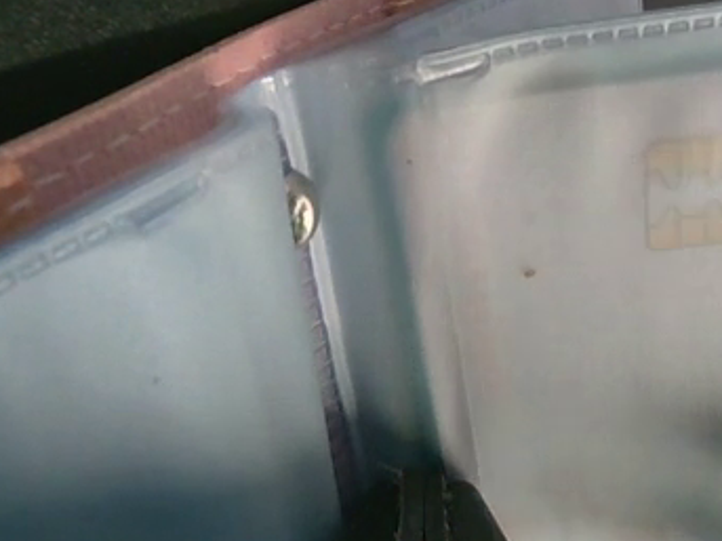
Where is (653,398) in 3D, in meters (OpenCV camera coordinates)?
(0.032, 0.014, 0.088)

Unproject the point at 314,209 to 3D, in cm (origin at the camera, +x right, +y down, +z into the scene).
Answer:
(-0.4, -0.5, 7.4)

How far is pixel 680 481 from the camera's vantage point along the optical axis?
0.09 meters

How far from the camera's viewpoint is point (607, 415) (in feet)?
0.29

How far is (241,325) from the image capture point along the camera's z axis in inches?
2.61

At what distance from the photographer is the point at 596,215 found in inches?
3.03

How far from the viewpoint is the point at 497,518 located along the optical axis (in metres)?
0.10

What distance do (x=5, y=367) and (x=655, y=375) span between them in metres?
0.06

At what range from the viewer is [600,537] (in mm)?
98

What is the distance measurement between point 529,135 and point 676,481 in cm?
4.7

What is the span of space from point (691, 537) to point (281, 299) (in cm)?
6.2

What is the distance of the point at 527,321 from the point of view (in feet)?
0.27

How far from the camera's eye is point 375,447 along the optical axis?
0.09 m

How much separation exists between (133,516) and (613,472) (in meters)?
0.06

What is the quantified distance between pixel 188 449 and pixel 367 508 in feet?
0.08

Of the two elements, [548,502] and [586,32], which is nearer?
[586,32]

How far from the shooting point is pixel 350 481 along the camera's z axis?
87 millimetres

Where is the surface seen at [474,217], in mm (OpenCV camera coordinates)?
(11, -5, 77)

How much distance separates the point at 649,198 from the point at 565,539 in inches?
1.76

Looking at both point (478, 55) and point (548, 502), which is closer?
point (478, 55)

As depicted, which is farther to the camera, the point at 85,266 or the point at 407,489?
the point at 407,489
